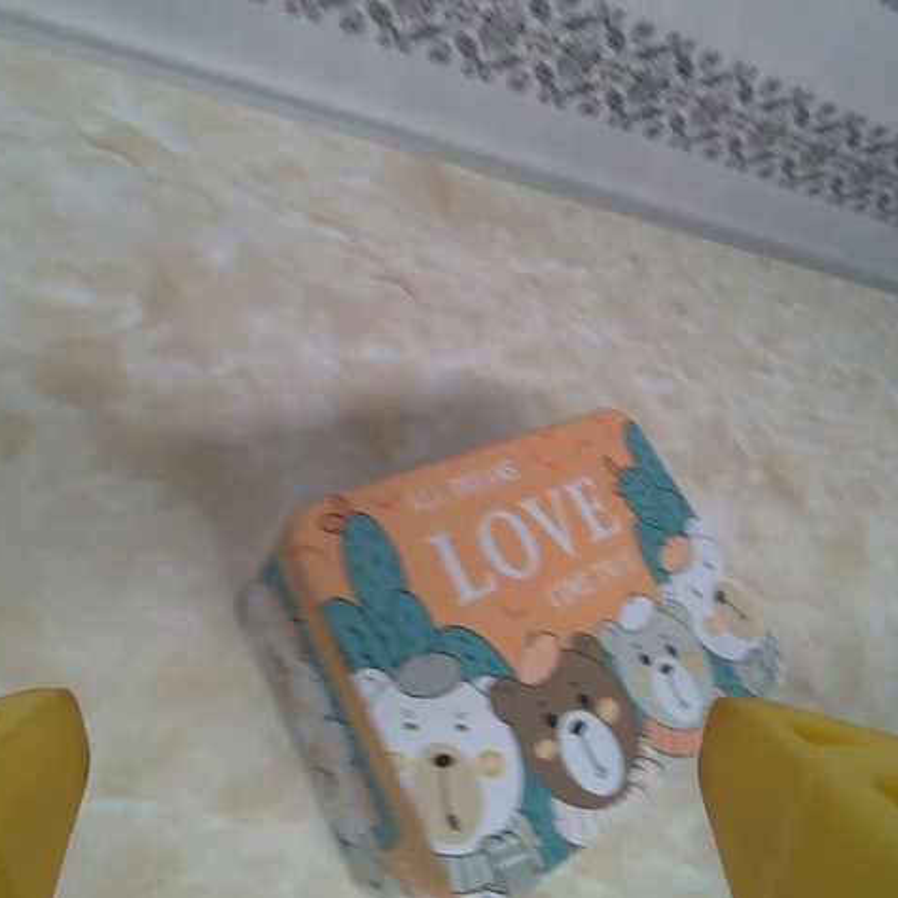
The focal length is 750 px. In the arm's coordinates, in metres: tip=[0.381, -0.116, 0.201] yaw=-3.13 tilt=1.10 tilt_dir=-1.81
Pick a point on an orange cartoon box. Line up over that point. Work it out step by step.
Orange cartoon box: pixel (499, 633)
Going straight down, the gripper lands at: (134, 859)
Gap right in the picture ≈ 0.092 m
Gap up in the picture ≈ 0.065 m
Picture right, in the arm's axes = (cos(yaw), sin(yaw)) = (cos(-3.13), sin(-3.13)) = (-1.000, -0.012)
Picture up, in the arm's axes = (-sin(yaw), cos(yaw)) = (0.012, -1.000)
Move = gap right × picture right + gap up × picture up = 0.092 × (-1.000, -0.012) + 0.065 × (0.012, -1.000) = (-0.091, -0.066) m
Target = tip + move = (0.381, -0.116) + (-0.091, -0.066) = (0.290, -0.182) m
Distance to move = √((-0.091)² + (-0.066)²) = 0.112 m
Already lined up (within 0.02 m)? 0.112 ≥ 0.02, so no
